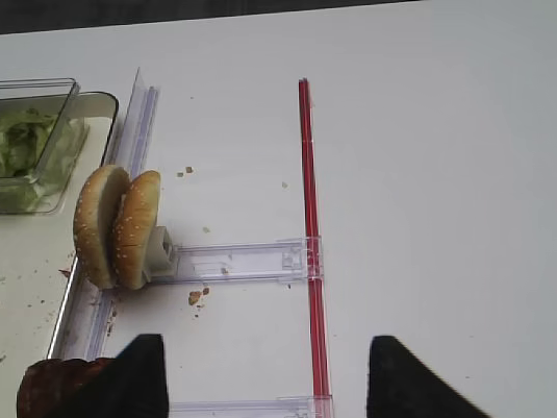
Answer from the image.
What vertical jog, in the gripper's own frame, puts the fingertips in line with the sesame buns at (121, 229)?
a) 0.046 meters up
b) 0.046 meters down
b) 0.046 meters down
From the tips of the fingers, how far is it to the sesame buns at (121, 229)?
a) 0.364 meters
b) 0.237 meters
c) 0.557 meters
b) 0.237 meters
